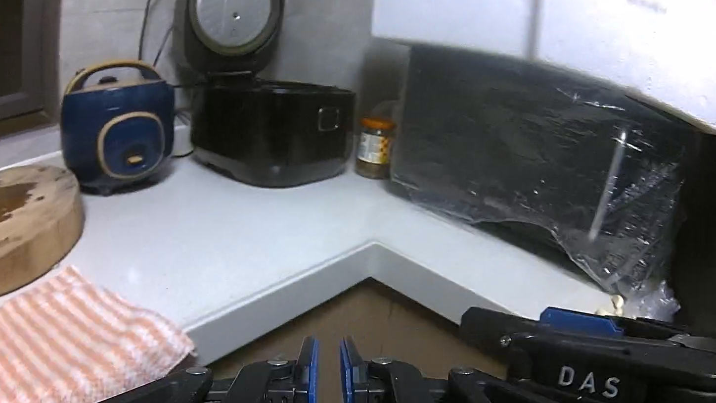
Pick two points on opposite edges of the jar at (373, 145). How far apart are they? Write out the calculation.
Real size ≈ 11.9 cm
Edges: (369, 178), (378, 117)
Size in pixels = √((378 − 369)² + (178 − 117)²) = 62 px
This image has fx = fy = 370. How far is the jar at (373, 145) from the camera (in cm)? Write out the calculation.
Depth = focal length × real size ÷ size in pixels = 370 × 11.9 ÷ 62 = 71.0 cm
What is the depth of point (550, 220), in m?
0.409
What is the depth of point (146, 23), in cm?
61.5
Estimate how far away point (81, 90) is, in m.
0.481
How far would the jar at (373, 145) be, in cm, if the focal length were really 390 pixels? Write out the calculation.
Depth = focal length × real size ÷ size in pixels = 390 × 11.9 ÷ 62 = 74.9 cm
